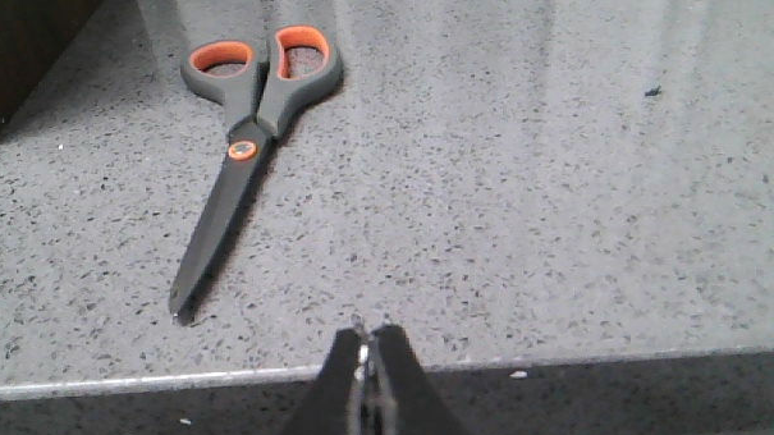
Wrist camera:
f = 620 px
In gripper coordinates, how is the scissors seen at x=260, y=100 offset from the fingertips? I need it in m.
left by 0.048 m, up by 0.014 m, forward by 0.184 m
